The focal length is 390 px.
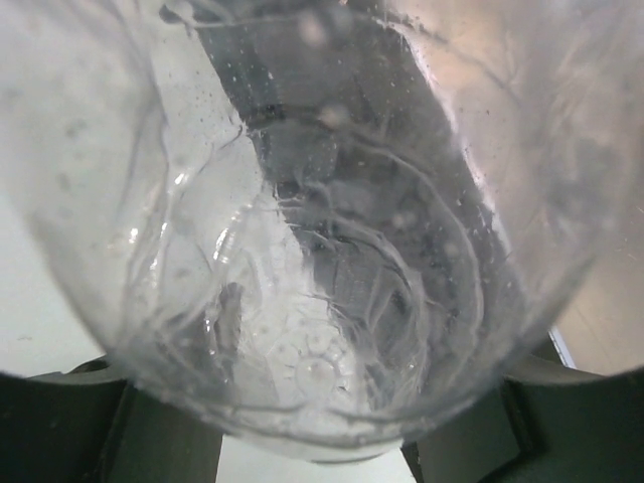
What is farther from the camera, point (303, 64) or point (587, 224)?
point (587, 224)

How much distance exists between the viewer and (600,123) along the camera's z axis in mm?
355

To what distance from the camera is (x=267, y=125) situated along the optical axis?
9.64 inches

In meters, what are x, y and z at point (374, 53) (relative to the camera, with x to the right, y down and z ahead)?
(0.035, -0.134, 0.275)

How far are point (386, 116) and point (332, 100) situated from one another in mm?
42

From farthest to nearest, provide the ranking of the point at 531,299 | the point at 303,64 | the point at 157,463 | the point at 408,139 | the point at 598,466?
1. the point at 531,299
2. the point at 408,139
3. the point at 303,64
4. the point at 157,463
5. the point at 598,466

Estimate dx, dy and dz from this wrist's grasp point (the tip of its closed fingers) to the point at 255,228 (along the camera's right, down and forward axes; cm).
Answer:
(-3.9, -2.7, 8.1)

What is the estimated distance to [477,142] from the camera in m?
0.304

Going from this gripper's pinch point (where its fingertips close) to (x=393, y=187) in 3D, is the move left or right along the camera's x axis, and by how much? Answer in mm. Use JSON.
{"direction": "right", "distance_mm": 49}

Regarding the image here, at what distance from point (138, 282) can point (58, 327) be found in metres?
0.063

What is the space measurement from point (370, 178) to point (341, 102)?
5.5cm

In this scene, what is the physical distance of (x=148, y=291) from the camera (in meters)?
0.206

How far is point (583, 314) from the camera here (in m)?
0.331

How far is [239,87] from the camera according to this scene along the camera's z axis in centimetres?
24.4

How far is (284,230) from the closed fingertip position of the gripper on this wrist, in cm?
9.3

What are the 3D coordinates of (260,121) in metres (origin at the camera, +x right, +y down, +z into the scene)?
(-0.041, -0.077, 0.244)

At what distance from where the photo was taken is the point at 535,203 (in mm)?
325

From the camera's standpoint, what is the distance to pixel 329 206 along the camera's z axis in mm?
248

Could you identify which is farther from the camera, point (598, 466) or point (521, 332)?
point (521, 332)

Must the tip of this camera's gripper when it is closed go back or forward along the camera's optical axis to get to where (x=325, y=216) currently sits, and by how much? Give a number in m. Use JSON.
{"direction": "forward", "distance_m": 0.096}

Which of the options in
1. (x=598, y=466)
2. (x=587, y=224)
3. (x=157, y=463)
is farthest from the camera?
(x=587, y=224)

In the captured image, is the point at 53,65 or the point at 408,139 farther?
the point at 408,139

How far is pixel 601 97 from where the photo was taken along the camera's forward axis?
0.351m

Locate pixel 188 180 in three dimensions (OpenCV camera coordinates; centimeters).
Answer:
(-7.9, -3.7, 22.5)

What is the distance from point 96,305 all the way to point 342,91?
0.653 feet

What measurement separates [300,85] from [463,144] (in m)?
0.133

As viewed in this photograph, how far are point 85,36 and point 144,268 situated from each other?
0.139 m
